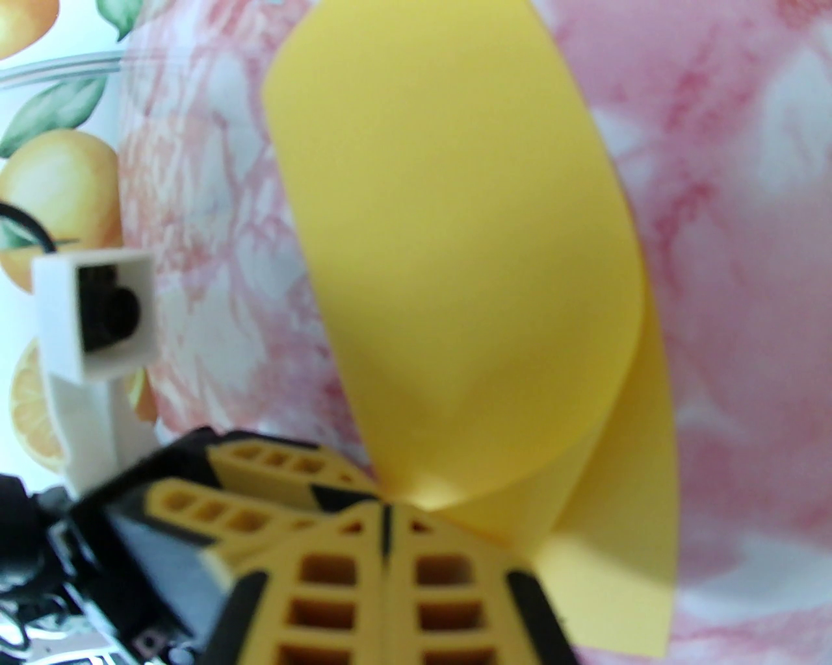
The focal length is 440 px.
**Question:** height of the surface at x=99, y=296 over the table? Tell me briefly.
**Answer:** It's 7.0 cm up.

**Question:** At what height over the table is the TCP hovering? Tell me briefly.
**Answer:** The tips are 2.6 cm up.

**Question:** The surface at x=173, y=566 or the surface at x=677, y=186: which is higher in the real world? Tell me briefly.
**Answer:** It's the surface at x=173, y=566.

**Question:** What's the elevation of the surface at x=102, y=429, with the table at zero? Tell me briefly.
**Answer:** It's 8.1 cm up.

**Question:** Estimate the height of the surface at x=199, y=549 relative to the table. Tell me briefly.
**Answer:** It's 6.7 cm up.

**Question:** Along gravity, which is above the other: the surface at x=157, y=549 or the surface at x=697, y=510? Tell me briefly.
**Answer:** It's the surface at x=157, y=549.

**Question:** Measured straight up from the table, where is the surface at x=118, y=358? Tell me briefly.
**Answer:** It's 6.7 cm up.

